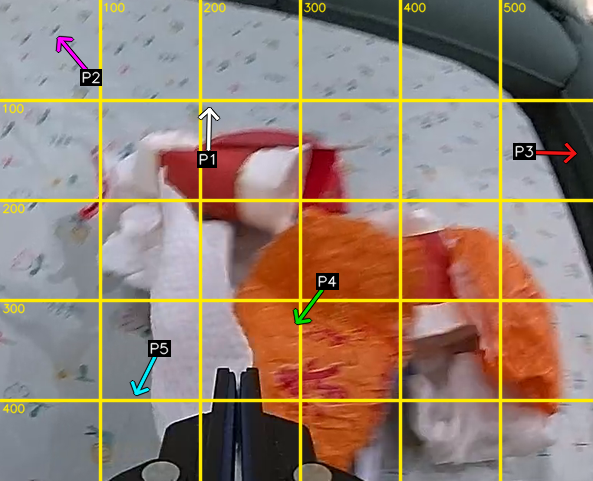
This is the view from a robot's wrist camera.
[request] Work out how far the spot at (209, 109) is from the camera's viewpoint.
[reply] 362 mm
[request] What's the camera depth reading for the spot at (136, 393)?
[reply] 224 mm
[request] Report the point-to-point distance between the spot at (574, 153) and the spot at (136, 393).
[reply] 1005 mm
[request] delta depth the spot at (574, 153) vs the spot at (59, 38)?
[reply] 523 mm
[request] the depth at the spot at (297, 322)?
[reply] 225 mm
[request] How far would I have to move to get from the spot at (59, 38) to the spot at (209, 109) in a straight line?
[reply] 172 mm
